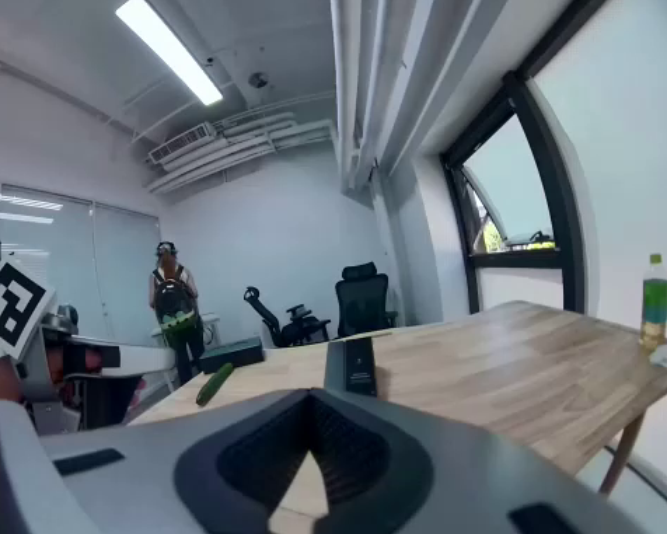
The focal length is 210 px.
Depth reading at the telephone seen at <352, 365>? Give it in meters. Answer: 0.44
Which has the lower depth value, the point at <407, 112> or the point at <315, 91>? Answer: point at <407, 112>
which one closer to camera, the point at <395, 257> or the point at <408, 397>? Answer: point at <408, 397>
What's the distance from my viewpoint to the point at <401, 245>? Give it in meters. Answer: 2.27
